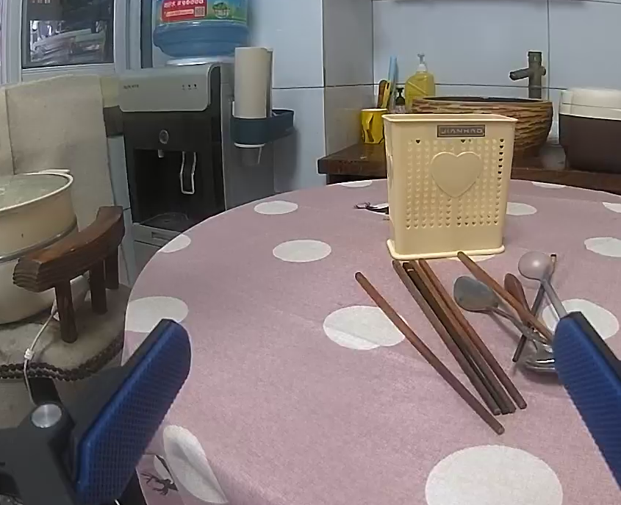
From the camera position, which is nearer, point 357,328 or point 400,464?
point 400,464

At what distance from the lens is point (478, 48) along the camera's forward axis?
4.170 feet

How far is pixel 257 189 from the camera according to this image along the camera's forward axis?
1.222 m

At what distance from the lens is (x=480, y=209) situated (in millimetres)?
474

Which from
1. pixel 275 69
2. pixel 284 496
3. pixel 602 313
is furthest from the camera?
pixel 275 69

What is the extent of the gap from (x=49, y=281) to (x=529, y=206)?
69.5 cm

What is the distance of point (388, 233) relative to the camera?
0.587 metres

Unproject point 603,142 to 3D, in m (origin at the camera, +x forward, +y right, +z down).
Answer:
(0.804, 0.631, -0.225)

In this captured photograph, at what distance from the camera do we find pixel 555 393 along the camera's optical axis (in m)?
0.257

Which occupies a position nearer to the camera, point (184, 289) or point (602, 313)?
point (602, 313)

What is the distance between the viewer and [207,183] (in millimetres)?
1065

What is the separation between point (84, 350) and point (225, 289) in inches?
10.66

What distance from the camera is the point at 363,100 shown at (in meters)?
1.387

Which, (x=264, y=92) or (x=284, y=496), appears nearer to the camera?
(x=284, y=496)

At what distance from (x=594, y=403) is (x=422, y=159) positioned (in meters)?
0.399

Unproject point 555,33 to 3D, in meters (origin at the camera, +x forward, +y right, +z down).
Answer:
(1.143, 0.762, -0.679)

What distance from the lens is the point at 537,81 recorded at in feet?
3.796

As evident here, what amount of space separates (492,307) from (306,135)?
0.930m

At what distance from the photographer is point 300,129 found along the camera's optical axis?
1.208 m

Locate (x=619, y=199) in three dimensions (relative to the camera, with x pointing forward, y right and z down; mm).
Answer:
(648, 535, -78)

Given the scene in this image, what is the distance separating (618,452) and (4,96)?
1117 mm

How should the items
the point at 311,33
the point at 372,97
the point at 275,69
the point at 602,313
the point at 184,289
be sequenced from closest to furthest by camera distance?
the point at 602,313 → the point at 184,289 → the point at 311,33 → the point at 275,69 → the point at 372,97

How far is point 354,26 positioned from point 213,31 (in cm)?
47.7
